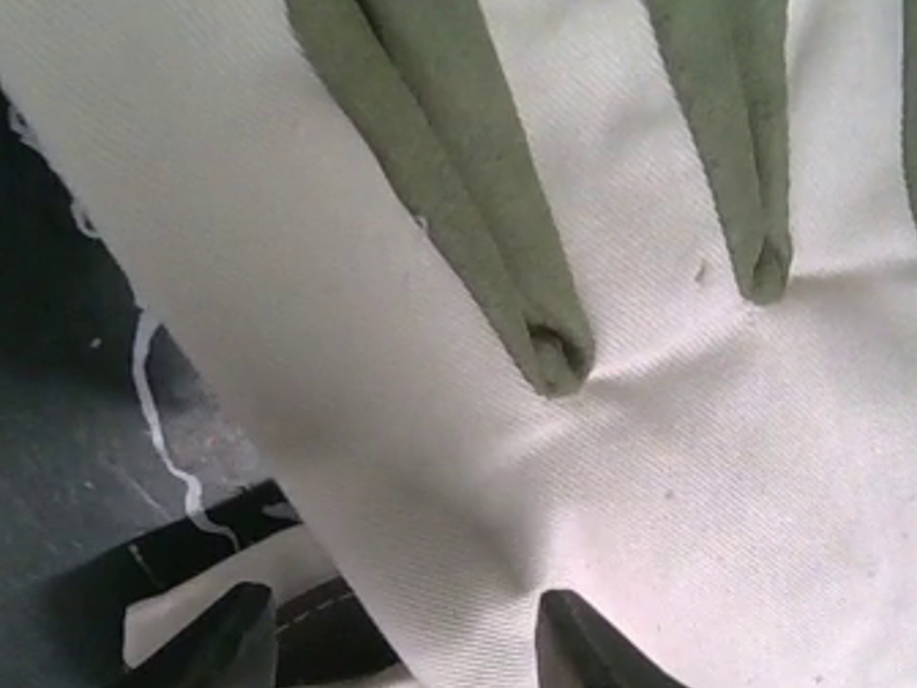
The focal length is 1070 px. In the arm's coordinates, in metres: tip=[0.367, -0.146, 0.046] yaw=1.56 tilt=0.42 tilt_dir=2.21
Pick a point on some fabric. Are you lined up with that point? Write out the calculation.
Fabric: at (822, 495)
Where the gripper would land: (405, 610)
Error right in the image ≈ 0.074 m
Error up in the image ≈ -0.002 m
Image right, in the arm's axes = (cos(yaw), sin(yaw)) = (cos(1.56), sin(1.56)) = (0.011, 1.000)
Image up, in the arm's axes = (-sin(yaw), cos(yaw)) = (-1.000, 0.011)
Move = error right * image right + error up * image up = 0.074 * (0.011, 1.000) + (-0.002) * (-1.000, 0.011) = (0.003, 0.074) m
New position = tip + move = (0.367, -0.146) + (0.003, 0.074) = (0.370, -0.072) m
Distance to move = sqrt(0.003^2 + 0.074^2) = 0.074 m
Lined up (within 0.02 m)? 0.074 >= 0.02, so no
